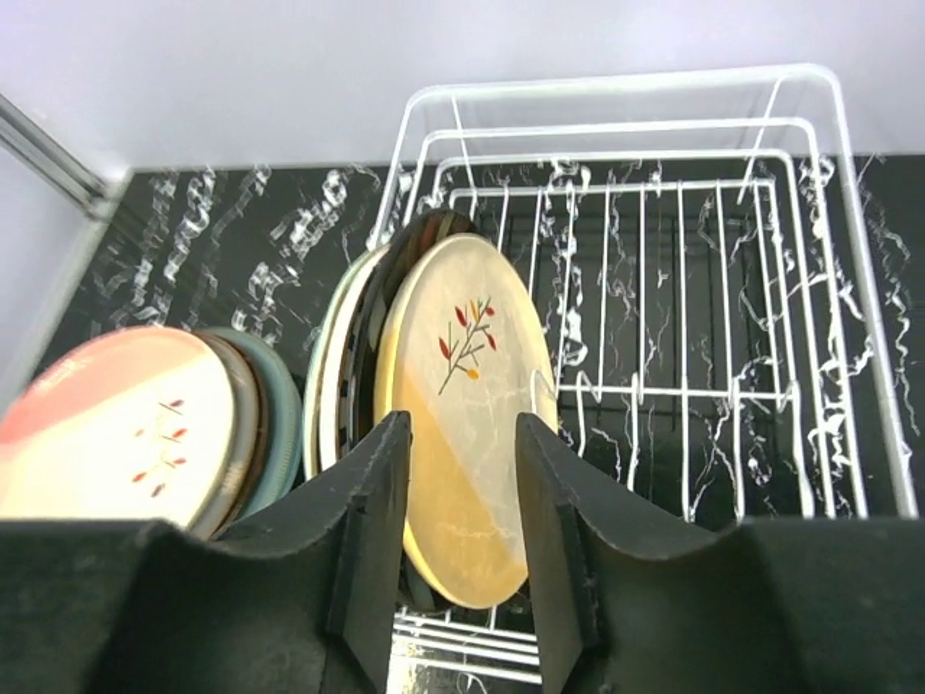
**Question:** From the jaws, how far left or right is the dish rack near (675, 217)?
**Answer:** right 7.3 inches

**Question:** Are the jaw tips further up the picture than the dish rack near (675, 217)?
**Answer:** no

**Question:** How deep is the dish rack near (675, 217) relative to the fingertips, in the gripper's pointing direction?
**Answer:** about 12.8 inches

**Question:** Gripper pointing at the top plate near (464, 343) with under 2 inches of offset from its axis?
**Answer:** no

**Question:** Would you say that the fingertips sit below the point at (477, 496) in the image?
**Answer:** no

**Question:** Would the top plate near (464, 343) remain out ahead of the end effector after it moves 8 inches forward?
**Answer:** no

